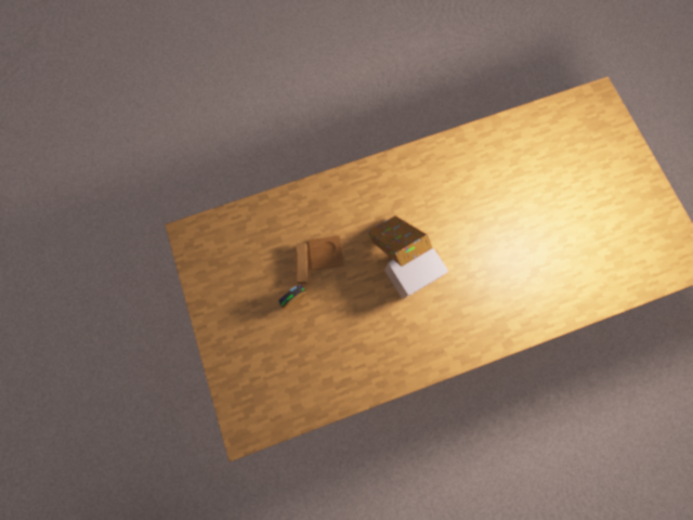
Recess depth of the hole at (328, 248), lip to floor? 0.007 metres
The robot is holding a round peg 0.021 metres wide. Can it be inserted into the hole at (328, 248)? yes
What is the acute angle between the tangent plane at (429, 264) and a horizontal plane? 0 degrees
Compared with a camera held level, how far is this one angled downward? 78 degrees
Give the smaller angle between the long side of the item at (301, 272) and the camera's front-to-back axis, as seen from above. 1 degree
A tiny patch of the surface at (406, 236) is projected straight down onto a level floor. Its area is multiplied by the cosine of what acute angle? 52 degrees
